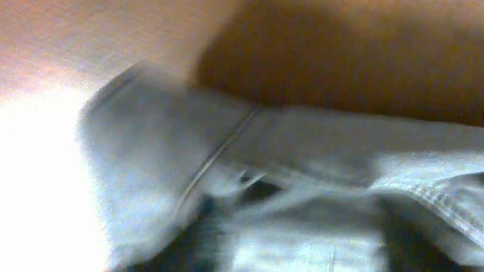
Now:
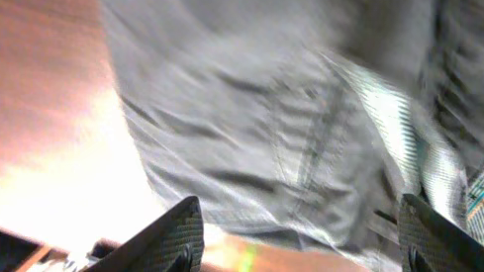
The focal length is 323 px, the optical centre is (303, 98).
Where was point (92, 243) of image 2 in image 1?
out of view
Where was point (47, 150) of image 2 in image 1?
out of view
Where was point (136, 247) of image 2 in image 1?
on the gripper
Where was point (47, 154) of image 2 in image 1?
out of view
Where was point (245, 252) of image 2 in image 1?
out of view
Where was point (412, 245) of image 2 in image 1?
on the gripper
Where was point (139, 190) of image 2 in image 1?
out of view
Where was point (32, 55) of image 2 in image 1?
out of view
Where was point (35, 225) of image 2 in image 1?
out of view
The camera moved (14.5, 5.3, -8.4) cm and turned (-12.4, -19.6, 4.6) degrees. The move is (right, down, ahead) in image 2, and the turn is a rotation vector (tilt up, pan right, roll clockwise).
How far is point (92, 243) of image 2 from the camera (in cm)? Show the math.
Match in image 1: out of view, so can't triangulate
Estimated depth ≈ 43.0 cm
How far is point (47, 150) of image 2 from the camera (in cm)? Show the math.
Match in image 1: out of view, so can't triangulate
Estimated depth ≈ 34.4 cm
